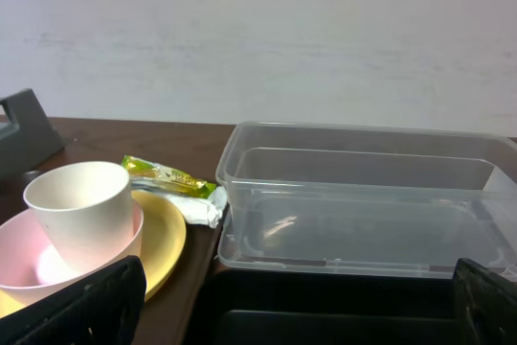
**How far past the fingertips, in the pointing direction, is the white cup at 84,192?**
about 17.4 centimeters

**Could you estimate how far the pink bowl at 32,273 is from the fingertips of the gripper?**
about 29.9 centimeters

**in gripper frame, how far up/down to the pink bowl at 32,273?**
down 12.6 centimeters

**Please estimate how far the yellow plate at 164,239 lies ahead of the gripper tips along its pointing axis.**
about 18.4 centimeters

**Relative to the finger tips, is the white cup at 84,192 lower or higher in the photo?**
higher

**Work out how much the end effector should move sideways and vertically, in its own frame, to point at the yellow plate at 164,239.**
left 13.3 centimeters / down 12.1 centimeters

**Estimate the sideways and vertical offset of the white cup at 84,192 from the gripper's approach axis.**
left 19.1 centimeters / down 6.3 centimeters

